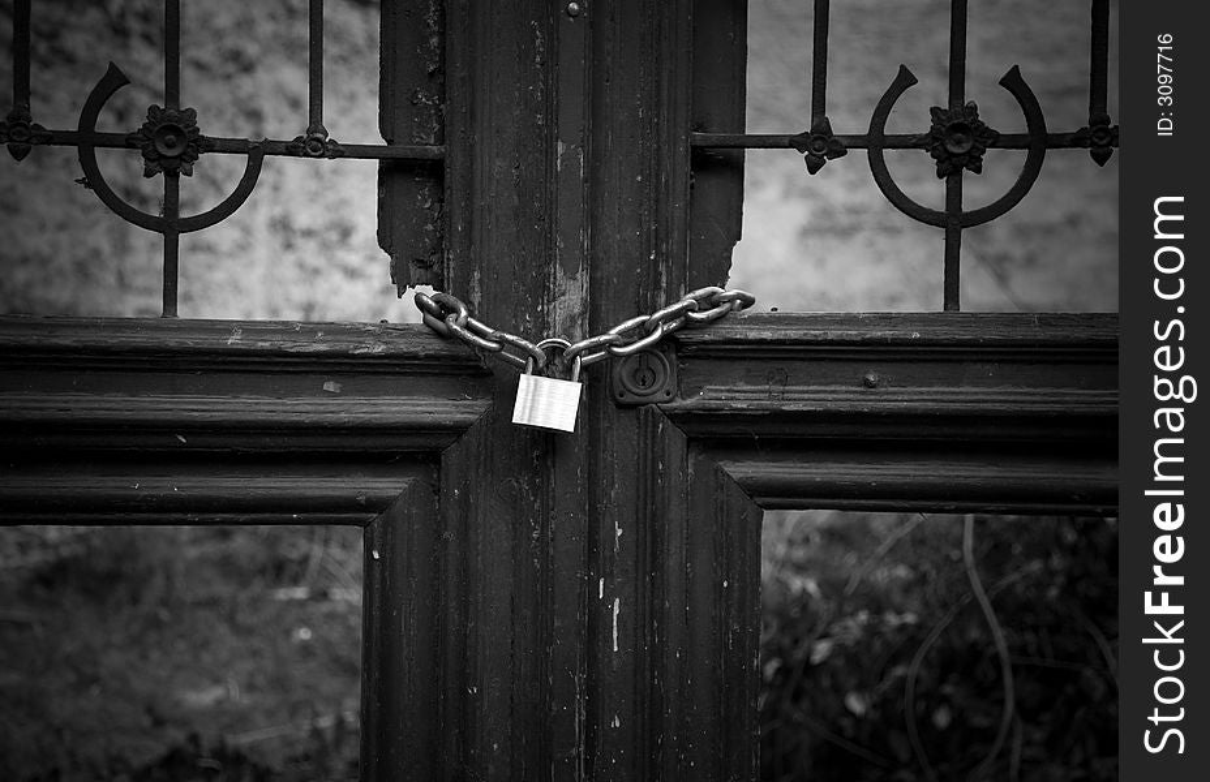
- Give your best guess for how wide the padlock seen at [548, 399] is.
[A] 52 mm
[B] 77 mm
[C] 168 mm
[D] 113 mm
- A
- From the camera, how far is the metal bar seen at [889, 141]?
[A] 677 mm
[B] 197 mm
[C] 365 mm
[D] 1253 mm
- D
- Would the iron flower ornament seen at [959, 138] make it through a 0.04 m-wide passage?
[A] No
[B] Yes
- A
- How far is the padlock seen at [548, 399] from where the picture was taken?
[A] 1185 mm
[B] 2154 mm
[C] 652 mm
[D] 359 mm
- A
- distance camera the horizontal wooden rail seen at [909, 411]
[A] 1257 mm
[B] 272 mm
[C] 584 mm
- A
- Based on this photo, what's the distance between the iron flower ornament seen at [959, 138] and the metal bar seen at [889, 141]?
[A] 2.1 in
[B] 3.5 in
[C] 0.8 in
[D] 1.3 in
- A
